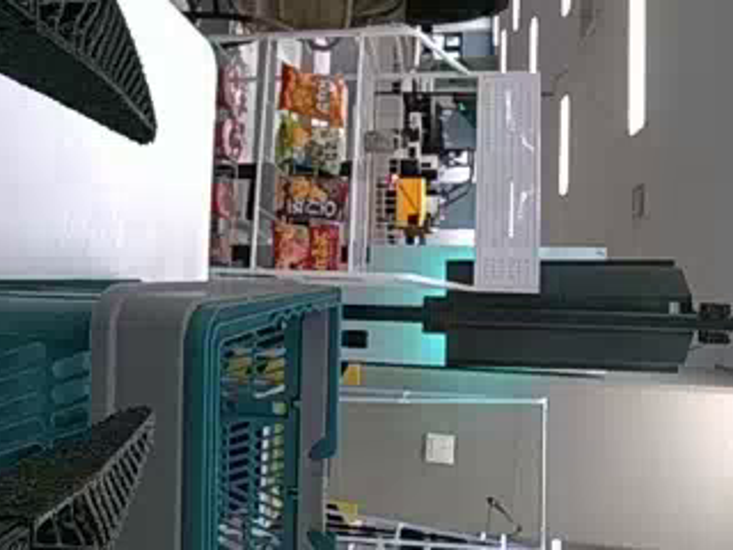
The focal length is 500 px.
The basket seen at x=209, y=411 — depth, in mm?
It's about 225 millimetres away.
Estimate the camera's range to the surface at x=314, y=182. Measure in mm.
Its depth is about 1566 millimetres.
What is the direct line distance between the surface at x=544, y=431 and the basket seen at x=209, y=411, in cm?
Approximately 206.7 centimetres.
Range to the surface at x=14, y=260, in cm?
Its depth is about 40.0 centimetres.
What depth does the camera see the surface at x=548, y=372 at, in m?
Somewhere near 2.204 metres.
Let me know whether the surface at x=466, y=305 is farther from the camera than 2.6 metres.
No.
